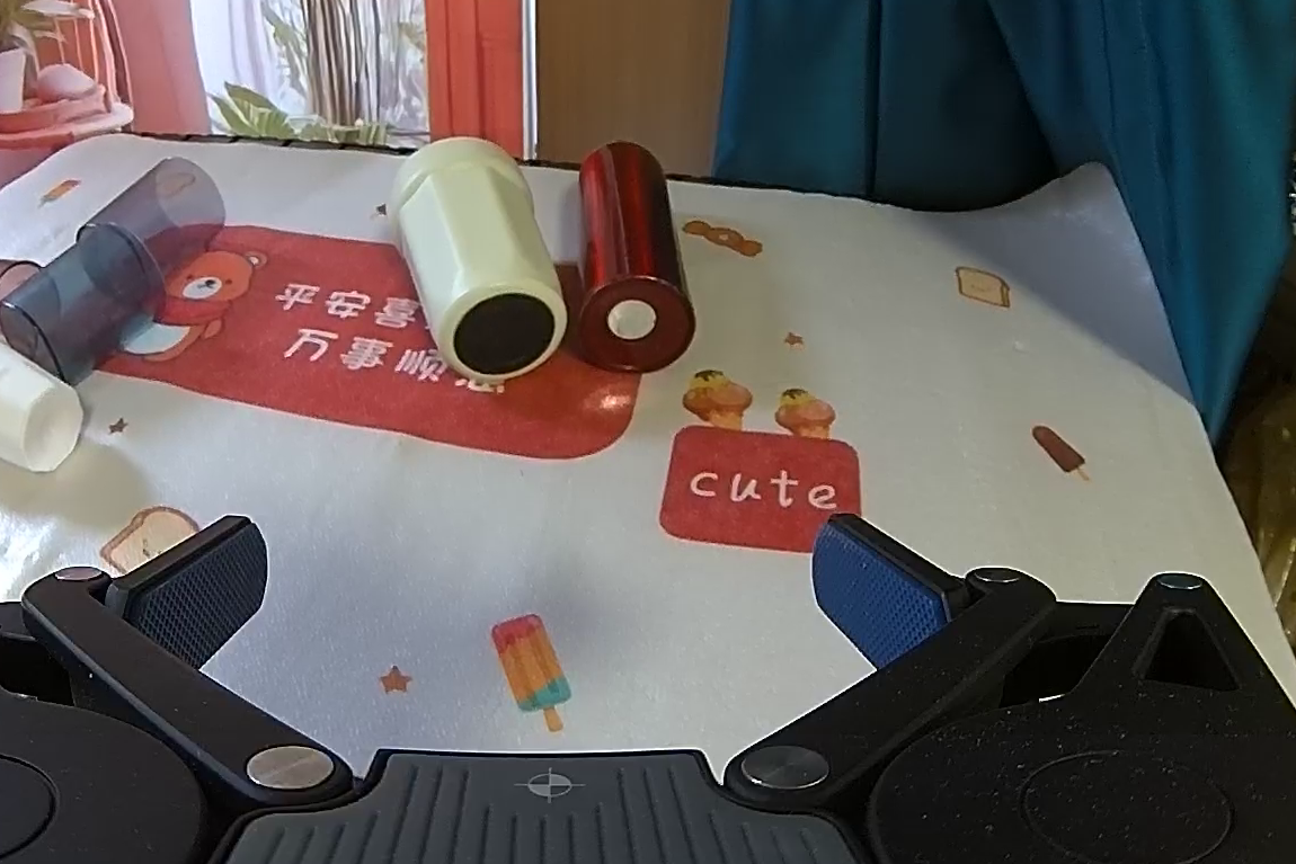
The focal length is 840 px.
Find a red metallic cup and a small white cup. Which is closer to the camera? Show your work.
Red metallic cup: at (632, 321), depth ~ 44.3 cm
Small white cup: at (0, 402), depth ~ 35.8 cm
Compare the depths: 35.8 < 44.3
Closer to the camera: small white cup
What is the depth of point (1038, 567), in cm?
33.3
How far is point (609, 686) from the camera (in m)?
0.302
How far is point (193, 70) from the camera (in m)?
0.898
